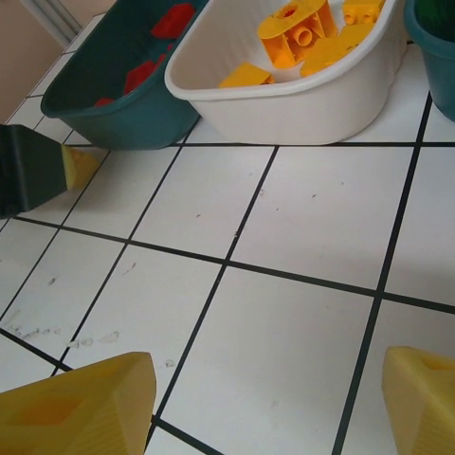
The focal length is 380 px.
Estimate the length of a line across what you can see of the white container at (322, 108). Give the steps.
Real size: about 15.9 cm
Edges: (165, 72), (394, 72)
Apparent size = 394 - 165 = 229 px
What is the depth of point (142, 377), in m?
0.085
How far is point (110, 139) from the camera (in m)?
0.344
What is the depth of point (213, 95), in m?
0.234
